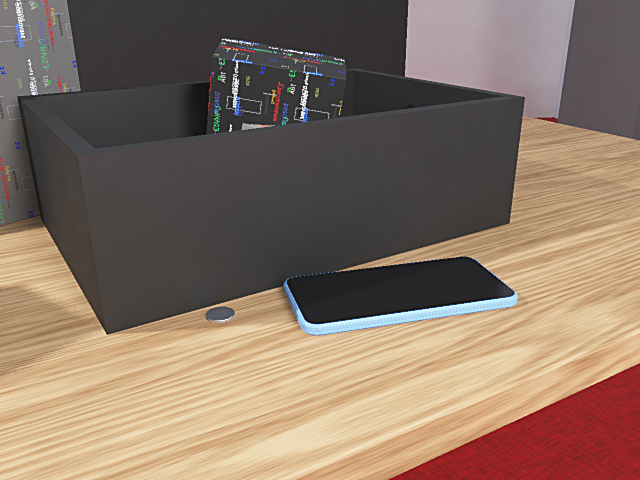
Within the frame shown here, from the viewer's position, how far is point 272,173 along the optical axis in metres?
0.423

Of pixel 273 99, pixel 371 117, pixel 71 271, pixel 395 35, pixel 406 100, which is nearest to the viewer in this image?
pixel 371 117

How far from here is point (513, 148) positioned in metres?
0.549

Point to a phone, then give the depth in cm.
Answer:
(395, 294), 42.9 cm

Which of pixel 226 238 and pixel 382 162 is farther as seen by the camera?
pixel 382 162

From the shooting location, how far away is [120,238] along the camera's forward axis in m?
0.379

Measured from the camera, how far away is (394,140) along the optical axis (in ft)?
1.549

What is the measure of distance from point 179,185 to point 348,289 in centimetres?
14.0

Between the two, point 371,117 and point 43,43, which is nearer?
point 371,117

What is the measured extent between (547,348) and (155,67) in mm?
914

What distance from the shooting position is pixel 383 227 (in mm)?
495

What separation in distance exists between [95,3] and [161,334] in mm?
805

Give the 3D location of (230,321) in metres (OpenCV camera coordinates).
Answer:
(-0.061, 0.056, 0.411)

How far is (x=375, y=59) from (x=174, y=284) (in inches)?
40.09

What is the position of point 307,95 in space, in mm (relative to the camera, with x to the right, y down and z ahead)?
(-11, -131, 549)

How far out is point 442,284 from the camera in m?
0.443

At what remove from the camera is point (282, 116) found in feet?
1.836

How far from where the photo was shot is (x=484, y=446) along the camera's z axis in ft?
3.830
